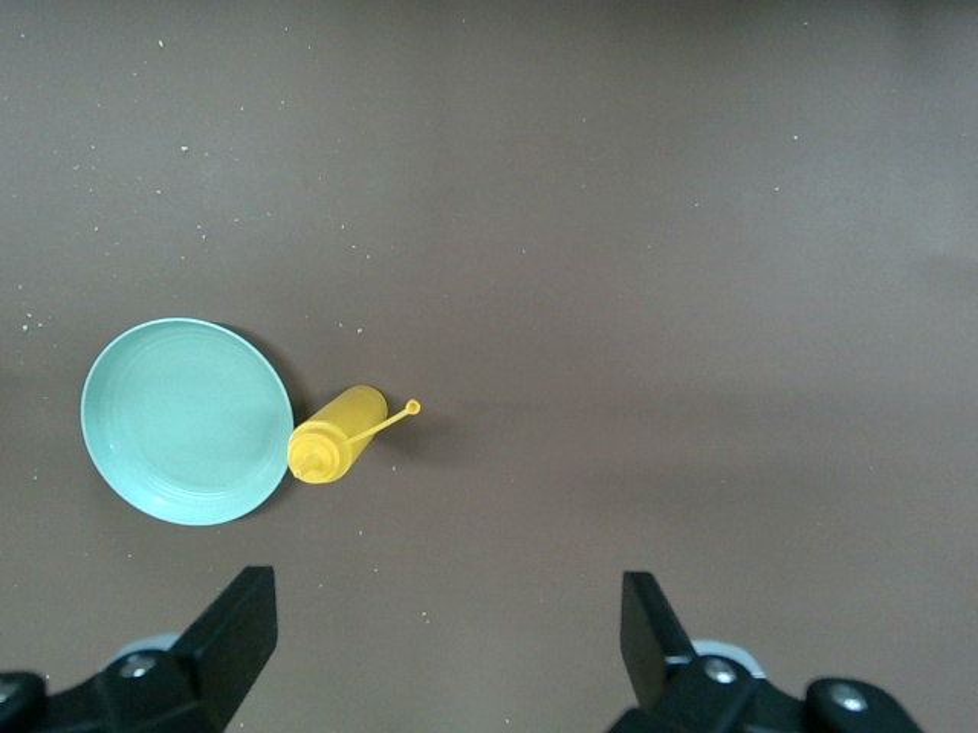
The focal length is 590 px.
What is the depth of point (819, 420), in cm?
55.9
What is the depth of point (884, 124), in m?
0.514
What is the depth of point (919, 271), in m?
0.535
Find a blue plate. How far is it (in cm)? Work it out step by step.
Position in the image: (188, 423)
Edge pixels: (170, 522), (201, 321)
Apparent size = √((201 - 170)² + (522 - 321)²) = 203 px
True size ≈ 19.6 cm
Distance from the camera = focal length · true size / apparent size = 590 · 19.6 / 203 = 57.0 cm
